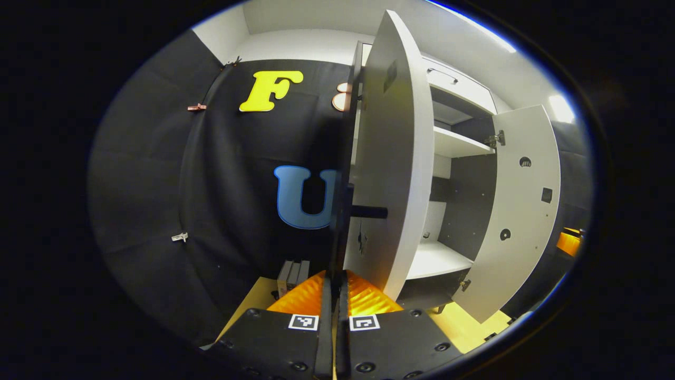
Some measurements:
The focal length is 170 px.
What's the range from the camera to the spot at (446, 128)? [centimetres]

28.8 cm

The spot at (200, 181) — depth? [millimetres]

297 mm

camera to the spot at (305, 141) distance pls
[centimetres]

33.1 cm

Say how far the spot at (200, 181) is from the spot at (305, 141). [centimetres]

27.0 cm

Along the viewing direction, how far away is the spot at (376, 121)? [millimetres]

145 mm

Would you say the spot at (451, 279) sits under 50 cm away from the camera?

yes

